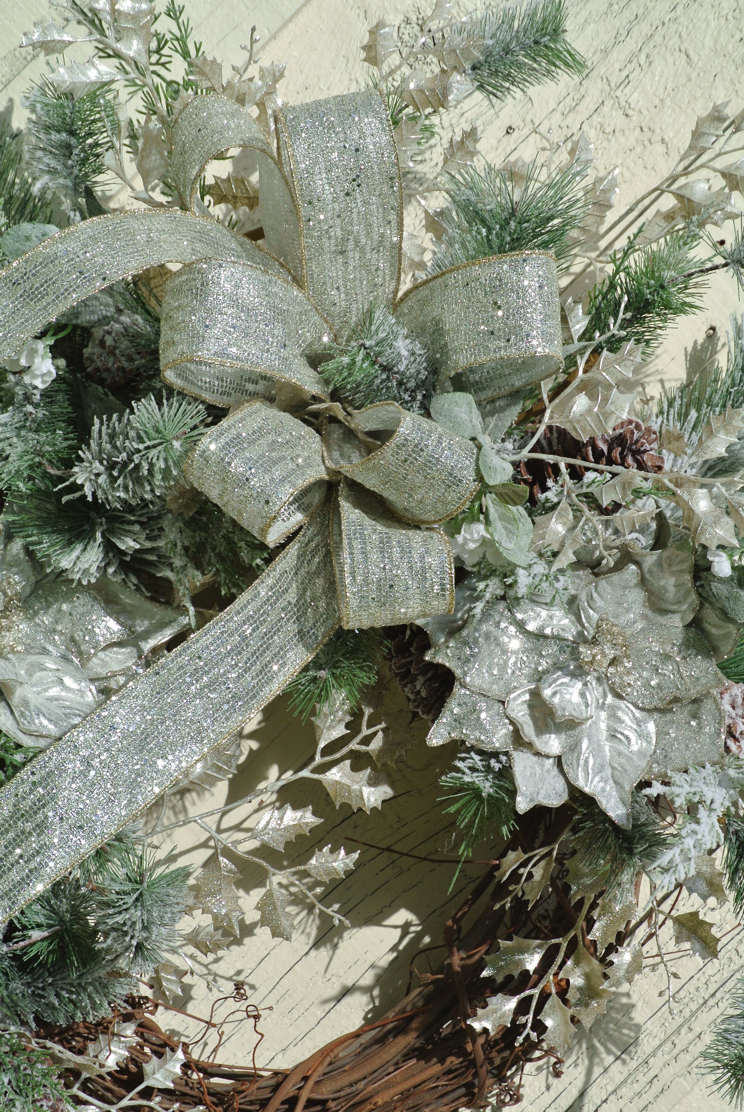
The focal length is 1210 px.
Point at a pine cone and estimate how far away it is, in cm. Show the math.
Position in the image: (593, 450)
Opposite edges: (519, 468), (657, 441)
Size in the image = sqrt((657 - 519)^2 + (468 - 441)^2) = 141 px
Real size ≈ 9.6 cm
Depth = focal length * real size / size in the image = 1210 * 9.6 / 141 = 82.4 cm
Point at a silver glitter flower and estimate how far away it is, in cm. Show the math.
Position in the image: (585, 683)
Opposite edges: (452, 694), (721, 674)
Size in the image = sqrt((721 - 452)^2 + (694 - 674)^2) = 270 px
Real size ≈ 18.0 cm
Depth = focal length * real size / size in the image = 1210 * 18.0 / 270 = 80.7 cm
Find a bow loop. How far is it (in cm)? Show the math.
Position in the image: (386, 564)
Opposite edges: (336, 496), (430, 616)
Size in the image = sqrt((430 - 336)^2 + (616 - 496)^2) = 152 px
Real size ≈ 9.5 cm
Depth = focal length * real size / size in the image = 1210 * 9.5 / 152 = 75.6 cm
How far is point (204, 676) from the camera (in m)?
0.786
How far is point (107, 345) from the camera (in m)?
0.794
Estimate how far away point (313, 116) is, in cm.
75.8
